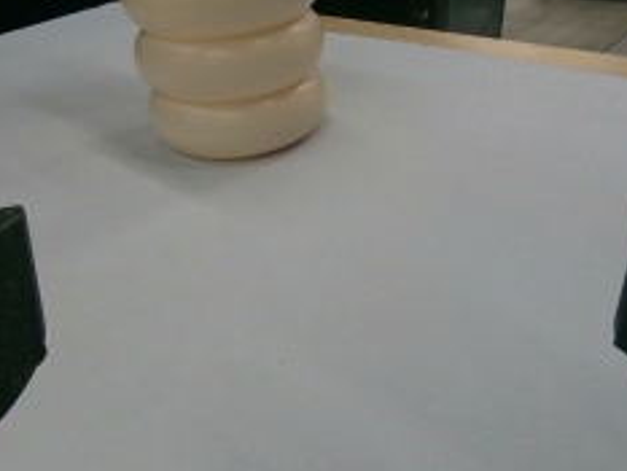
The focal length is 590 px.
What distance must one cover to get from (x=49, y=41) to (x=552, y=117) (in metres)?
0.459

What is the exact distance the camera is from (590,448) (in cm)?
16.0

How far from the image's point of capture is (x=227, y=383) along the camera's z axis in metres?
0.187

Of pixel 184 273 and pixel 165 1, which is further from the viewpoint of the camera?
pixel 165 1

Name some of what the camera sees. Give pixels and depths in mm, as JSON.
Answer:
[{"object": "cream ribbed cup", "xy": [230, 41], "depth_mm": 280}]

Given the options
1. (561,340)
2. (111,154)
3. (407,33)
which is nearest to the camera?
(561,340)

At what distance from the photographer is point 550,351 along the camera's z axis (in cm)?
18.9

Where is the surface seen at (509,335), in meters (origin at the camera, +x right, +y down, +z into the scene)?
(0.065, 0.033, 0.196)

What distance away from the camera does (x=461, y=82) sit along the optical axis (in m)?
0.387

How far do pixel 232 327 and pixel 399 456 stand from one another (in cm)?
7.5

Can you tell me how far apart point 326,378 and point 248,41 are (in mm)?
172

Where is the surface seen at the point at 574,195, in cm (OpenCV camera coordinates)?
(11.6, -1.8, 26.5)

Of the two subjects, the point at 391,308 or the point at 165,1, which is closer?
the point at 391,308

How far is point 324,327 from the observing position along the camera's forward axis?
8.06 inches

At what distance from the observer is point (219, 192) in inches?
11.32

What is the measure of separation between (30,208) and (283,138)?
0.438ft

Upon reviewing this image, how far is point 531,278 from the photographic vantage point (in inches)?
8.65

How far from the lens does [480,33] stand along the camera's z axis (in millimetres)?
1958
